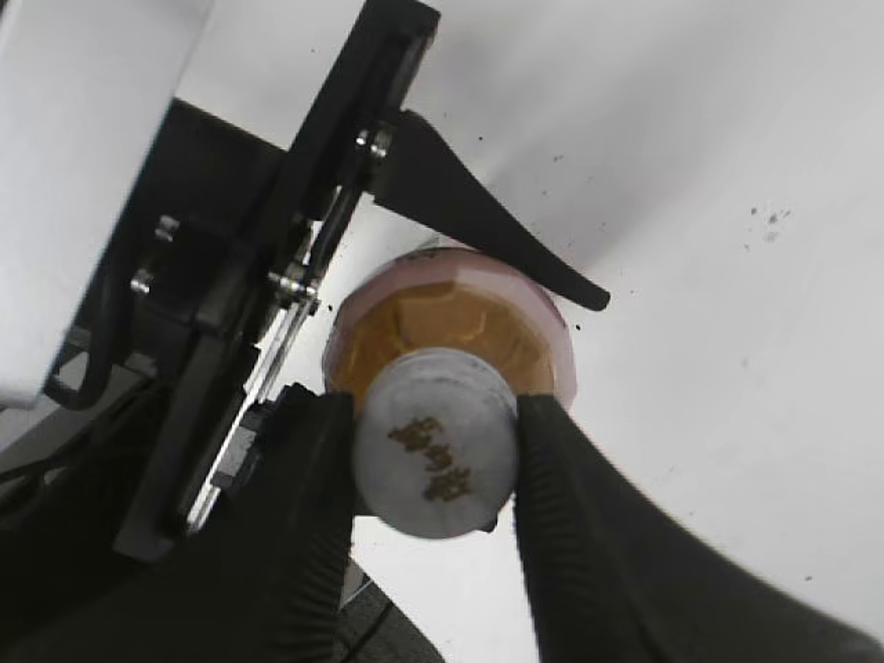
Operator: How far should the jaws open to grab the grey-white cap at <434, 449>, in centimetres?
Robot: 2.6 cm
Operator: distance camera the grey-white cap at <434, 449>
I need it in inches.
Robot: 4.3 in
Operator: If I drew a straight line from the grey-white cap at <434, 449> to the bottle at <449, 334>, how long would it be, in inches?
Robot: 1.6 in
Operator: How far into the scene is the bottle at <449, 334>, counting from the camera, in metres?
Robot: 0.145 m
